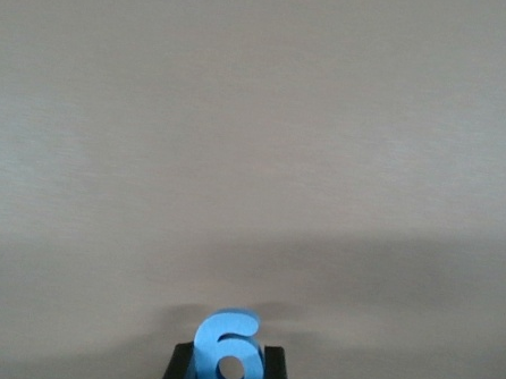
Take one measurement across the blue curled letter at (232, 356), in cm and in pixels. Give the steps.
Actual size ≈ 2.3 cm
Edge pixels: (195, 356), (262, 356)
Apparent size = 262 - 195 = 67 px
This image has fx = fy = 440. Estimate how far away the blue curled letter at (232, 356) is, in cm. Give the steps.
Depth = focal length * actual size / apparent size = 440 * 2.3 / 67 = 15.1 cm
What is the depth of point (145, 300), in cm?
18.5
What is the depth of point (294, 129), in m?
0.191
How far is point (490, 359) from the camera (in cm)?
20.3
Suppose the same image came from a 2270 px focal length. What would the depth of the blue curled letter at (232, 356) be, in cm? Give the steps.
Depth = focal length * actual size / apparent size = 2270 * 2.3 / 67 = 77.9 cm
